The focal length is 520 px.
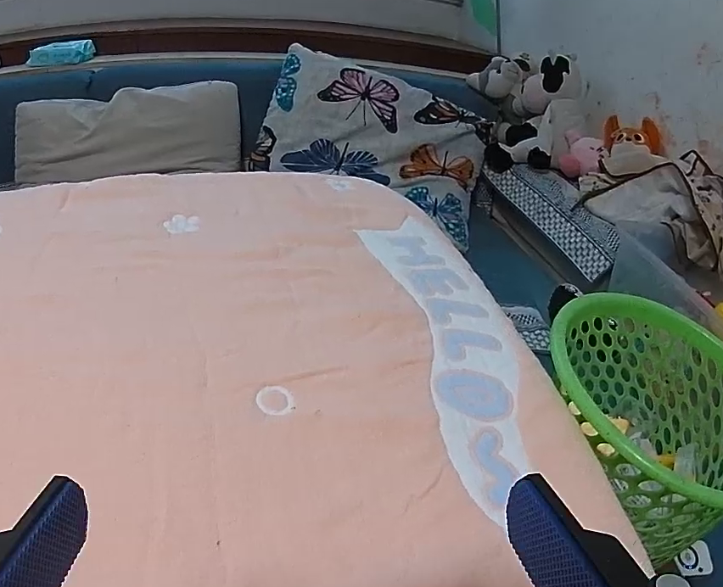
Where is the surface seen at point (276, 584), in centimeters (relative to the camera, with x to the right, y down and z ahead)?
(-3.8, 14.1, 22.4)

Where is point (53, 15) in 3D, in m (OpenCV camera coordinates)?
(-1.120, -1.096, 1.527)

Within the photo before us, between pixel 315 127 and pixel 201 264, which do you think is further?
pixel 315 127

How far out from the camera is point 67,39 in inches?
51.09

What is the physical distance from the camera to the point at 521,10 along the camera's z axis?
1.516 metres

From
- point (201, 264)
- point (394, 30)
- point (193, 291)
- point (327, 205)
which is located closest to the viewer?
point (193, 291)

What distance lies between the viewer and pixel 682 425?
500 millimetres

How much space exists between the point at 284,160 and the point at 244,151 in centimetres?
13.5

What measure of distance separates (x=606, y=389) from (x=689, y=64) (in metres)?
0.920

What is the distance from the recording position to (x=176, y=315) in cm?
39.2

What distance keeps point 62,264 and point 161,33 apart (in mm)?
1246

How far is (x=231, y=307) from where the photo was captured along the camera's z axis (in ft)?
1.349

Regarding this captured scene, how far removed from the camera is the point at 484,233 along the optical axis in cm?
137.6

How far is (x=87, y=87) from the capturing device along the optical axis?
115.1 centimetres

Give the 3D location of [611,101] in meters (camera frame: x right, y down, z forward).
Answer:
(0.689, -0.525, 1.238)

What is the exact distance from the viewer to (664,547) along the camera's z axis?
0.348 metres

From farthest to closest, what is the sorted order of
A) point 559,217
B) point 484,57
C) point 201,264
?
point 484,57 → point 559,217 → point 201,264

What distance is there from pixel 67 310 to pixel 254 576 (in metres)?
0.272

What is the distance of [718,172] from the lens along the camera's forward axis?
941 mm

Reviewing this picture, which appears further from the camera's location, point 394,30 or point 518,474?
point 394,30

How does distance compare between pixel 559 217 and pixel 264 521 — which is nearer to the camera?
pixel 264 521

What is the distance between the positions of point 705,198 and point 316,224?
0.838 meters

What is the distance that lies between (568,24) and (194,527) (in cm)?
160.1
